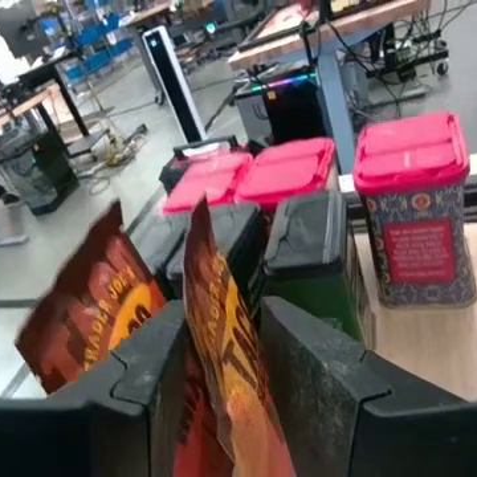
gap fingertips the orange-brown packet at (216, 330) ... 0.006 m
left/right shift for the red-lidded tub at (411, 199) ... 0.089 m to the right
wrist-cam vertical offset from the gripper axis to the red-lidded tub at (411, 199) ... 0.008 m up
